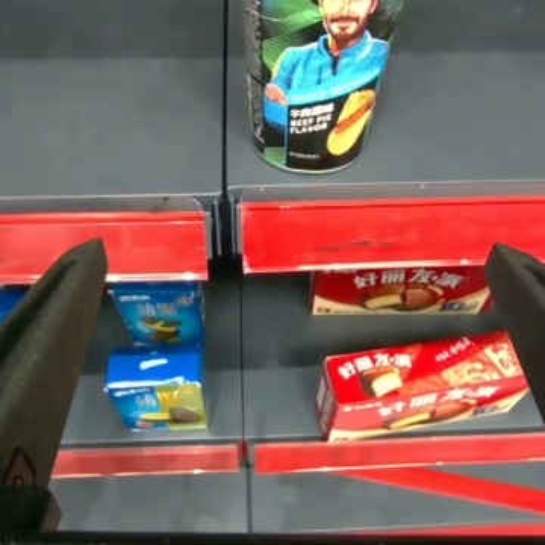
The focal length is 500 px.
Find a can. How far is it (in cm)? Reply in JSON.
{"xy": [318, 40], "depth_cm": 23.9}
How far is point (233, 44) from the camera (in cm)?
37.0
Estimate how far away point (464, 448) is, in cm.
61.5
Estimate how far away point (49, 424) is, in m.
0.089
